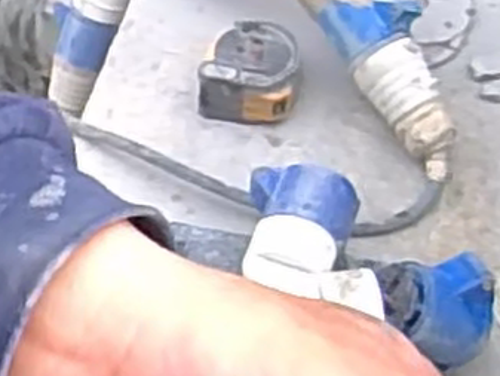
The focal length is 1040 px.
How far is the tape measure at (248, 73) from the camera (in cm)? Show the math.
Edges: (249, 20), (248, 125)
True size ≈ 7.6 cm
Size in pixels = sqrt((249 - 248)^2 + (125 - 20)^2) = 105 px
Depth = focal length * true size / size in pixels = 1040 * 7.6 / 105 = 75.3 cm
